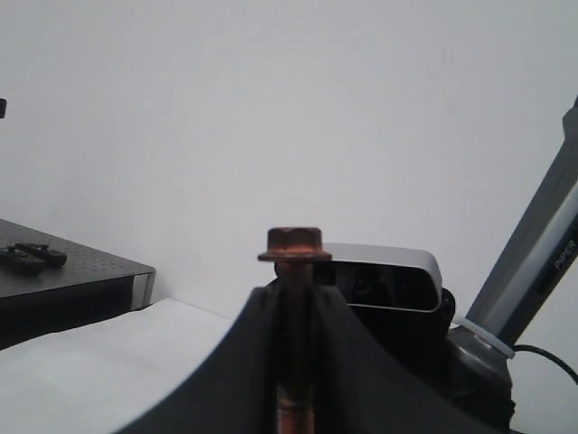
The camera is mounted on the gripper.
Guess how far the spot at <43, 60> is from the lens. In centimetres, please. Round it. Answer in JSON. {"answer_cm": 102}
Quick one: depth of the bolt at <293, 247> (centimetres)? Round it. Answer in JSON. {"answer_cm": 12}
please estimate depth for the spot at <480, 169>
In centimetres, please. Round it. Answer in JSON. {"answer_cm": 73}
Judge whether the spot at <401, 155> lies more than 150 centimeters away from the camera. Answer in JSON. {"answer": false}
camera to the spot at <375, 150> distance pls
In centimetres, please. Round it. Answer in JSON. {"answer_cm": 79}
